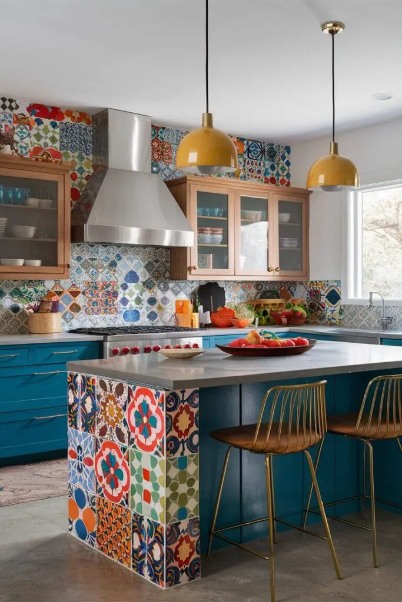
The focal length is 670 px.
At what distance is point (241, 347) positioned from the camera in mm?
3463

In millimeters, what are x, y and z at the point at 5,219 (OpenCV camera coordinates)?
(-1447, -602, 4926)

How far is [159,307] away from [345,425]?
3064 mm

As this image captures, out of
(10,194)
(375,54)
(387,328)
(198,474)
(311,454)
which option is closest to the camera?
(198,474)

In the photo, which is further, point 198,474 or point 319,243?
point 319,243

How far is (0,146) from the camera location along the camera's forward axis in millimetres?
5191

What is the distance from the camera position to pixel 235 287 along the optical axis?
657 cm

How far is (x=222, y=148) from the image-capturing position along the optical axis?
10.3 ft

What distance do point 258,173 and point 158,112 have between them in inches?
58.7

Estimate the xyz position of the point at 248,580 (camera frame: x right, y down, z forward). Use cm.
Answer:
(20, 118, 282)

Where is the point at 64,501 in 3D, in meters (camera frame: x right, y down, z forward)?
(-0.80, 1.18, 3.90)

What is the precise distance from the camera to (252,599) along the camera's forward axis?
2646 mm

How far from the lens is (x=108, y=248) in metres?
5.73

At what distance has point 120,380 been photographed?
2.96 metres

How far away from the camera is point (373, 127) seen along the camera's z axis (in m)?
5.98

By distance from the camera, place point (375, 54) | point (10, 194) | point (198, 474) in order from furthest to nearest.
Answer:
point (10, 194) > point (375, 54) > point (198, 474)

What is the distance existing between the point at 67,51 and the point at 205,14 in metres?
0.98

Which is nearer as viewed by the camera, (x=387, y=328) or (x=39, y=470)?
(x=39, y=470)

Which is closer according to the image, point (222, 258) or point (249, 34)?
point (249, 34)

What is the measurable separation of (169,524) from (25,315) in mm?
2978

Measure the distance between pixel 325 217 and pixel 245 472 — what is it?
149 inches

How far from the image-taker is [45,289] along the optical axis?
539 cm

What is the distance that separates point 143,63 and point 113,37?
1.51 ft
